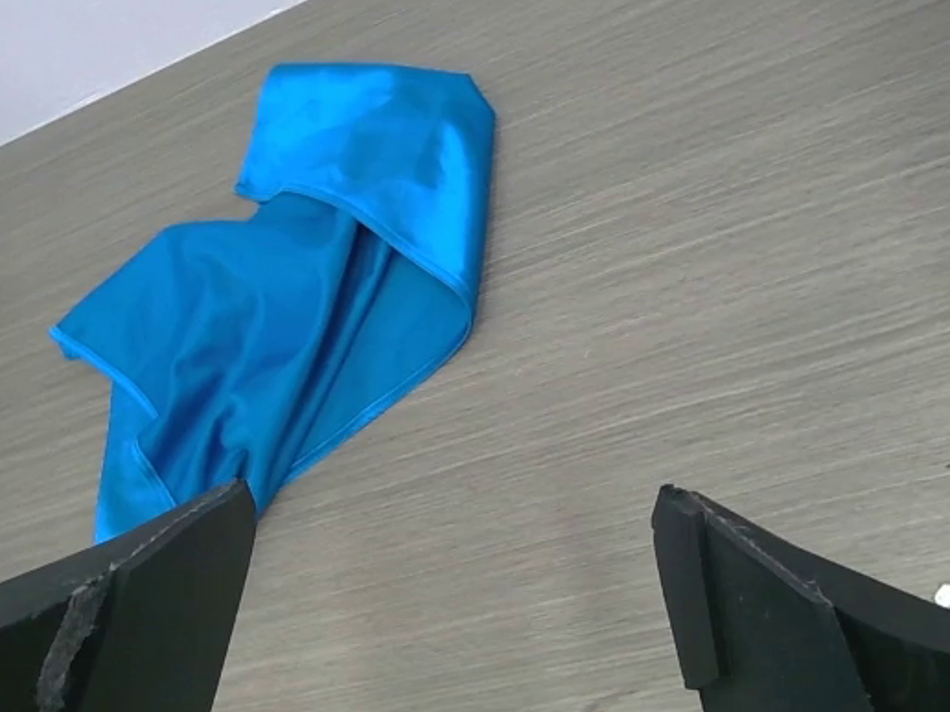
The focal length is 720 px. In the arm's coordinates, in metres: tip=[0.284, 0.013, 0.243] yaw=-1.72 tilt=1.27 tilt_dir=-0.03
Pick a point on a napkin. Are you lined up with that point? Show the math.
Napkin: pixel (289, 295)
Going straight down, the gripper lands at: (627, 620)
Offset right in the picture: about -0.186 m
Offset up in the picture: about 0.196 m
Picture right, in the arm's axes = (cos(yaw), sin(yaw)) = (cos(-1.72), sin(-1.72)) = (-0.149, -0.989)
Picture up, in the arm's axes = (-sin(yaw), cos(yaw)) = (0.989, -0.149)
Move = offset right * picture right + offset up * picture up = -0.186 * (-0.149, -0.989) + 0.196 * (0.989, -0.149) = (0.222, 0.155) m
Goal = tip + move = (0.284, 0.013) + (0.222, 0.155) = (0.506, 0.168) m
Length of the move = sqrt(0.222^2 + 0.155^2) = 0.271 m
Lined up (within 0.02 m)? 0.271 >= 0.02, so no
